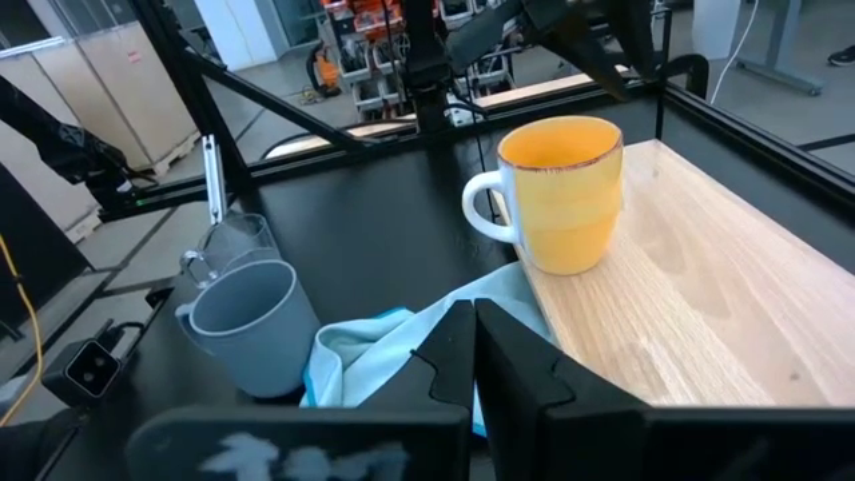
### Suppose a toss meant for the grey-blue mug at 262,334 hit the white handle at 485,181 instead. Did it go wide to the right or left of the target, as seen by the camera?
right

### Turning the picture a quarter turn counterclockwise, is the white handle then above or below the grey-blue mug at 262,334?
above

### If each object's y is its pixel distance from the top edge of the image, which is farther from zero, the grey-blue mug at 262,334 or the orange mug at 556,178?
the grey-blue mug

